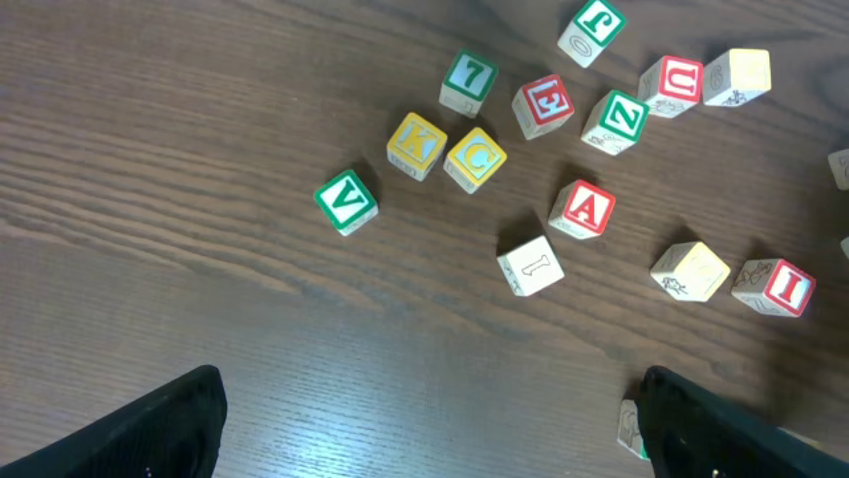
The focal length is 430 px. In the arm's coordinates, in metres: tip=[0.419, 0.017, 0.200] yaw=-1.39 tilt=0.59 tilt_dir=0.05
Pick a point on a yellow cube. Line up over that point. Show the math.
Yellow cube: pixel (475, 158)
Where the gripper would land: (400, 327)
Error right in the picture ≈ 0.046 m
Error up in the picture ≈ 0.112 m
Picture right, in the arm's axes = (cos(yaw), sin(yaw)) = (cos(-1.39), sin(-1.39)) = (0.180, -0.984)
Picture up, in the arm's axes = (-sin(yaw), cos(yaw)) = (0.984, 0.180)
Move = error right × picture right + error up × picture up = 0.046 × (0.180, -0.984) + 0.112 × (0.984, 0.180) = (0.118, -0.025) m
Target = tip + move = (0.419, 0.017) + (0.118, -0.025) = (0.537, -0.008) m
Distance to move = √(0.118² + (-0.025)²) = 0.121 m
Lined up already (within 0.02 m)? 0.121 ≥ 0.02, so no
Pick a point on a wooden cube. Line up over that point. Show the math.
Wooden cube: pixel (691, 272)
Where the gripper would land: (400, 327)
Error right in the picture ≈ 0.192 m
Error up in the picture ≈ 0.038 m
Picture right, in the arm's axes = (cos(yaw), sin(yaw)) = (cos(-1.39), sin(-1.39)) = (0.180, -0.984)
Picture up, in the arm's axes = (-sin(yaw), cos(yaw)) = (0.984, 0.180)
Move = error right × picture right + error up × picture up = 0.192 × (0.180, -0.984) + 0.038 × (0.984, 0.180) = (0.072, -0.182) m
Target = tip + move = (0.419, 0.017) + (0.072, -0.182) = (0.491, -0.165) m
Distance to move = √(0.072² + (-0.182)²) = 0.196 m
Lined up already (within 0.02 m)? 0.196 ≥ 0.02, so no
